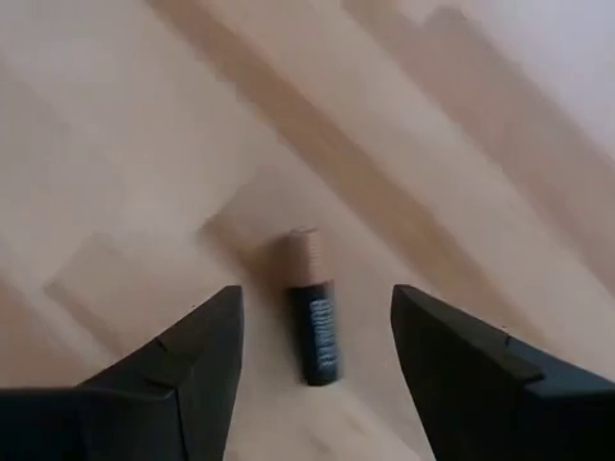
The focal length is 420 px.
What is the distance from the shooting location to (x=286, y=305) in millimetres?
140

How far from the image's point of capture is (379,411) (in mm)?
145

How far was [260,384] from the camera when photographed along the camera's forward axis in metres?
0.140

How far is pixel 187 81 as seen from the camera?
13.2 cm

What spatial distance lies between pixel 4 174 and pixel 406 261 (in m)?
0.135

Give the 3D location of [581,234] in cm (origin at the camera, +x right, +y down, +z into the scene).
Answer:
(9.4, 0.2, 14.7)

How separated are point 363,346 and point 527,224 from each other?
6.9cm

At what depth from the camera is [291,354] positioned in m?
0.141

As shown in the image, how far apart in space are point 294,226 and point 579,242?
0.098 meters

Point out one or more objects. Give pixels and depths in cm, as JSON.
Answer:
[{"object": "lone battery", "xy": [313, 325], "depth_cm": 13.6}]

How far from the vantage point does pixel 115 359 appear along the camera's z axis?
5.32 inches

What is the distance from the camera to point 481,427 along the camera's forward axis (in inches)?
2.73

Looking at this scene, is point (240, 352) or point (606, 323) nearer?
point (240, 352)

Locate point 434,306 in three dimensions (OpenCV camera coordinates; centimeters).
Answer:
(2.8, 1.7, 9.2)

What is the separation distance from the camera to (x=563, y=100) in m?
0.144

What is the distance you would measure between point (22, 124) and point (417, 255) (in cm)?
13.6

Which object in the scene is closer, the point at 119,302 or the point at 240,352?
the point at 240,352
